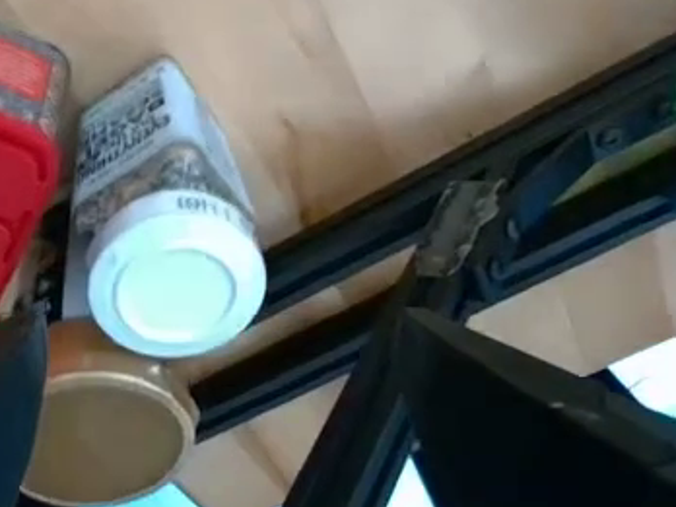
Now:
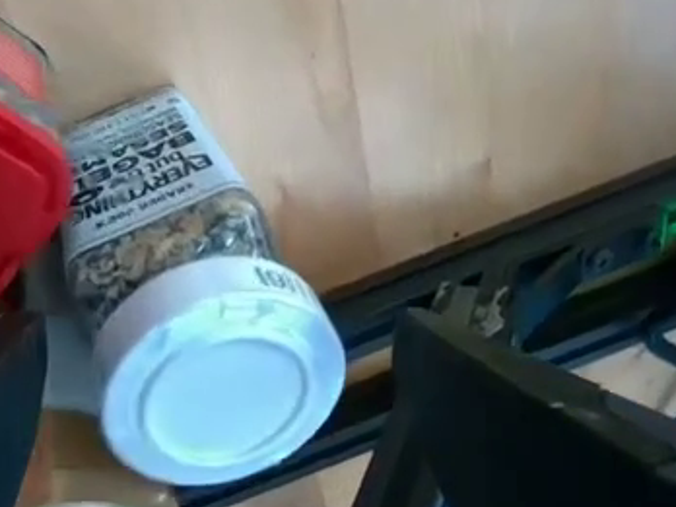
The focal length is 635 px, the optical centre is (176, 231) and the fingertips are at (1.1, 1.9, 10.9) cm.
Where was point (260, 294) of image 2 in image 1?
[176, 216]
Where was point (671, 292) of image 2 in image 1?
out of view
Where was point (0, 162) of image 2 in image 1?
[3, 153]
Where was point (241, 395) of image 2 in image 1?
[184, 287]
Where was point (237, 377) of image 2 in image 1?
[177, 275]
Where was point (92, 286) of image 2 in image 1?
[86, 225]
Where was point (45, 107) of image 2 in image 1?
[44, 102]
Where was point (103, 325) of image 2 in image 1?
[88, 252]
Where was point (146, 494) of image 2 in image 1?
[144, 366]
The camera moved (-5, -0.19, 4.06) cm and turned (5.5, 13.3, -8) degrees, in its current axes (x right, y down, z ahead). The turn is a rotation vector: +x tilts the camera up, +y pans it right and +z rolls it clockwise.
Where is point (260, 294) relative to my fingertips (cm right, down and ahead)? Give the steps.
Match in image 1: (176, 216)
Lens distortion: small
Without the rotation = (176, 216) rotated by (-5.5, -13.3, 8) degrees = (24, 267)
Disparity in x = 24 - 260 = -236 px
Pixels from centre = 24 - 176 = -152 px
Depth = (focal length * move right - pixels from centre * move ahead) / disparity = (635 * (-5) - (-152) * 4.06) / (-236) = (-3175 - (-617.12)) / (-236) = -2557.88 / (-236) = 10.8 cm
Right of the camera = (x - centre x) * depth / focal length = (260 - 176) * 10.8 / 635 = 1.4 cm
Down from the camera = (y - centre y) * depth / focal length = (294 - 231) * 10.8 / 635 = 1.1 cm
From the fingertips = (right, down, depth) - fingertips = (1.4, 1.1, 10.8) - (1.1, 1.9, 10.9) = (0.3, -0.8, -0.1) cm
Between the fingers? yes
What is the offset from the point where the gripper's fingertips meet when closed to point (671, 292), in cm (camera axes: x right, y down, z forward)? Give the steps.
Match in image 1: out of view, so can't triangulate
Estimated depth: about 26.1 cm
Right of the camera: about 20.6 cm
Down from the camera: about 2.5 cm
From the fingertips = (right, down, depth) - fingertips = (20.6, 2.5, 26.1) - (1.1, 1.9, 10.9) = (19.5, 0.6, 15.2) cm
Between the fingers? no
